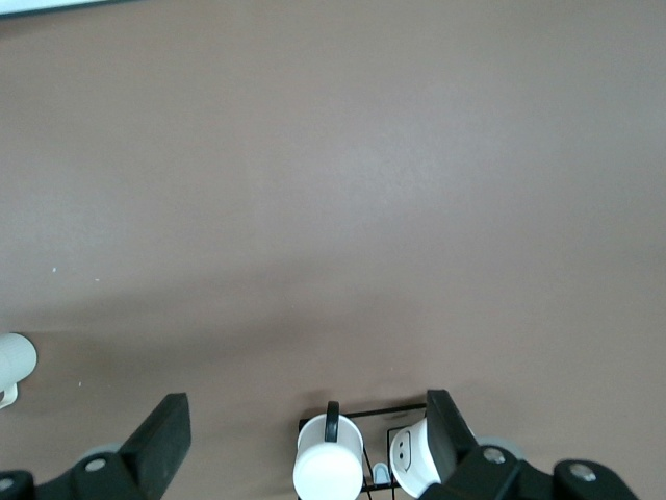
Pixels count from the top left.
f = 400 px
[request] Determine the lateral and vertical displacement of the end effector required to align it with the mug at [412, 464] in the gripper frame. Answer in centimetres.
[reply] 11.3 centimetres right, then 25.4 centimetres down
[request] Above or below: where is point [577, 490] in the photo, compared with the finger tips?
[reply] Below
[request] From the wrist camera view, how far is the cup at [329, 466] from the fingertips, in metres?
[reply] Approximately 0.386 metres
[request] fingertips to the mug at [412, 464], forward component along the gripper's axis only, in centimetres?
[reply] Approximately 32.5 centimetres
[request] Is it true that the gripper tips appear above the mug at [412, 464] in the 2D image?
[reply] Yes
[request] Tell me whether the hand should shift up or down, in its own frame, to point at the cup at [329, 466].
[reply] Down
